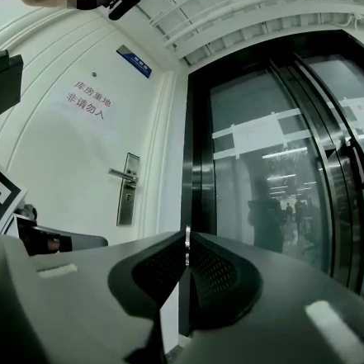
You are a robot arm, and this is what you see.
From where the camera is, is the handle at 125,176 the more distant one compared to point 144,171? no
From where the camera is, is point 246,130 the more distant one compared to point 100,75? yes
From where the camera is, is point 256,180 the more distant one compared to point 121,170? yes
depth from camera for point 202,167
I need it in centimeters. 88.1 cm
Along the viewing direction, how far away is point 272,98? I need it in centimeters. 63.7 cm
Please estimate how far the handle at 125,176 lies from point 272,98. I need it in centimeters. 105.8 cm
